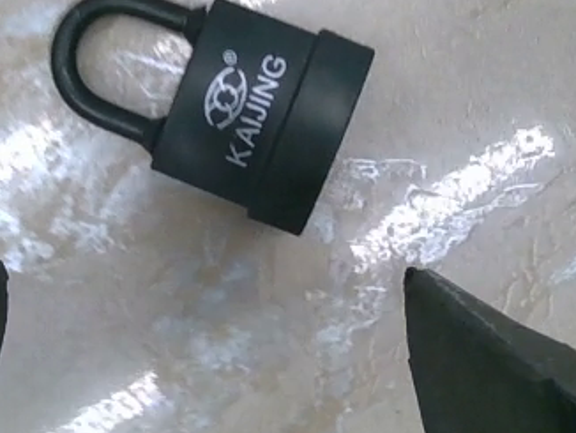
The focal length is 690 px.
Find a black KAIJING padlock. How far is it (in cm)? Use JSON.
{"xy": [251, 131], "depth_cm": 18.9}
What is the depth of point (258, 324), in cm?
22.2
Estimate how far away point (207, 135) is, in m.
0.190
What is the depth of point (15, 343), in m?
0.222
